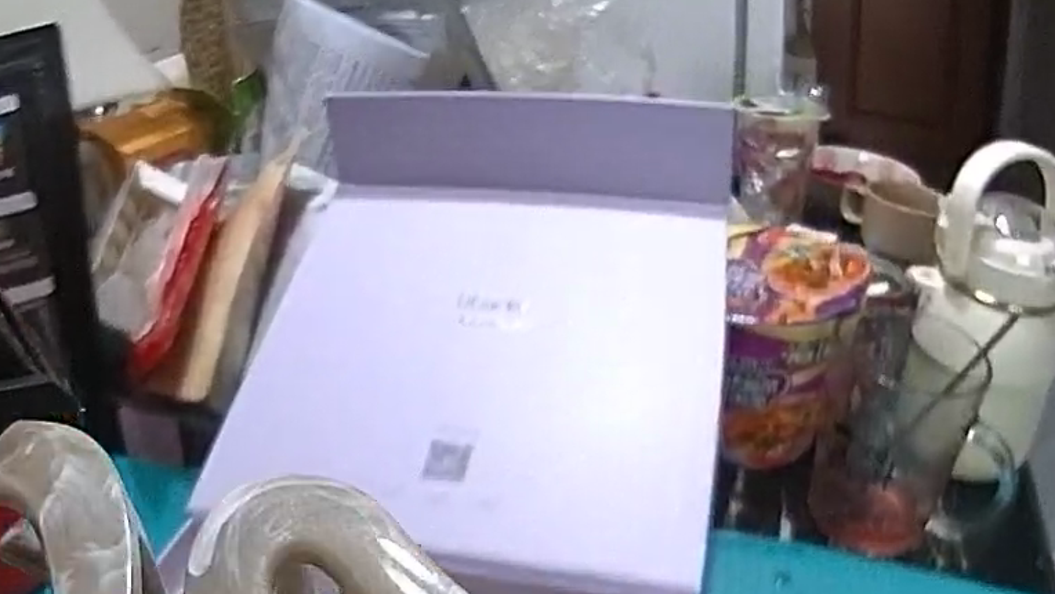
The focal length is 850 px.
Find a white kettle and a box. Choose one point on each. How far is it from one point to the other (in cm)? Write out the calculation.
White kettle: at (1000, 250), depth ≈ 36.7 cm
Box: at (493, 337), depth ≈ 39.3 cm
Gap across the image ≈ 28.0 cm
Depth gap = 39.3 − 36.7 = 2.6 cm
Distance = √(gap across the image² + depth gap²) = √(28.0² + 2.6²) = 28.1 cm
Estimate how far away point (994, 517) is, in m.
0.40
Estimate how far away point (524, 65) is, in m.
0.66
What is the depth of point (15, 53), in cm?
39.0
